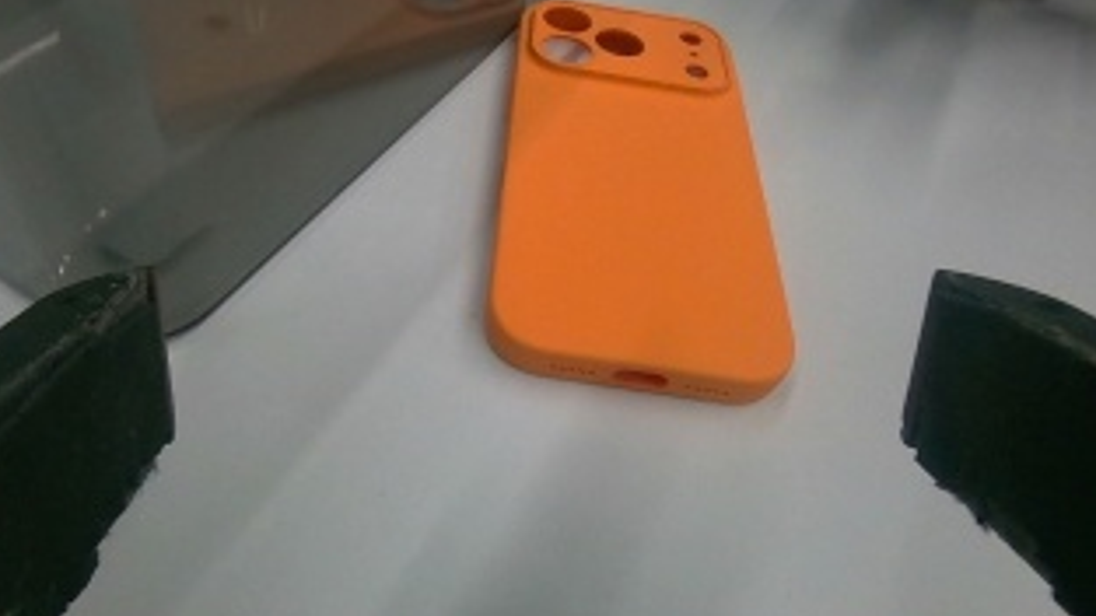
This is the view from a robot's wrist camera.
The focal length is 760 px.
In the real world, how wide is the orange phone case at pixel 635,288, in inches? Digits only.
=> 2.9
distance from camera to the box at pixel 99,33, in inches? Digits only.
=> 4.8
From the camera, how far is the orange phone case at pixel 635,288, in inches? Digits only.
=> 7.4
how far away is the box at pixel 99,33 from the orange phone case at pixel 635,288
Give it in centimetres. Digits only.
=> 12.9
